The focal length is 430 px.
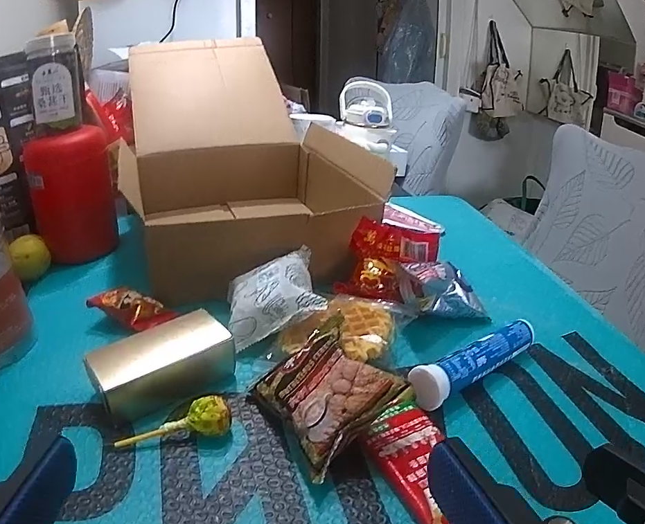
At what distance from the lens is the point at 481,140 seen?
219.5 centimetres

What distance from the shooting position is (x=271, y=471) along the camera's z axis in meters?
0.232

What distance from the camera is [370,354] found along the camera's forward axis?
0.991 feet

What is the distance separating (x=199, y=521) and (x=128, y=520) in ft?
0.133

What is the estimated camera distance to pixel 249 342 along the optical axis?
0.323 meters

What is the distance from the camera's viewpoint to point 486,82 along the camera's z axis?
2.000 metres

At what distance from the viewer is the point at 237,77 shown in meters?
0.616

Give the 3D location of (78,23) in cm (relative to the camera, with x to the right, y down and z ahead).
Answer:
(-41.9, -46.4, 60.4)

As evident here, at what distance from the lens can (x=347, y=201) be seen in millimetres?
500

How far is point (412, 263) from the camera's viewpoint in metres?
0.408

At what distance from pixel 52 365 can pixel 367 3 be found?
3552 millimetres

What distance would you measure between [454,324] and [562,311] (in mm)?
153

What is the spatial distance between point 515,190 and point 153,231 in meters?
2.446

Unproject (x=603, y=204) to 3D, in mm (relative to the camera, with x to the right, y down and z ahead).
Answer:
(545, -125, 686)

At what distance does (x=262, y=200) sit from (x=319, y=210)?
0.303 ft

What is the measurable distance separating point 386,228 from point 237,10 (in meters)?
0.989

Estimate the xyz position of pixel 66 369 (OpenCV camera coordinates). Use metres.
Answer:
(-0.201, 0.082, 0.285)

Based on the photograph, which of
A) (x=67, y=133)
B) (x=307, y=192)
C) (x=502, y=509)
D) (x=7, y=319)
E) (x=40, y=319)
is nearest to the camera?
(x=502, y=509)

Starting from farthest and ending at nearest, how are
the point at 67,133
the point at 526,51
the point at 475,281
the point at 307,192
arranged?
the point at 526,51
the point at 307,192
the point at 475,281
the point at 67,133

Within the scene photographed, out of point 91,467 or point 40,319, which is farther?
point 40,319

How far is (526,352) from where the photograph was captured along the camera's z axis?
365mm

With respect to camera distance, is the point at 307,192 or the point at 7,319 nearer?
the point at 7,319

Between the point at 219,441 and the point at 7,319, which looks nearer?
the point at 219,441
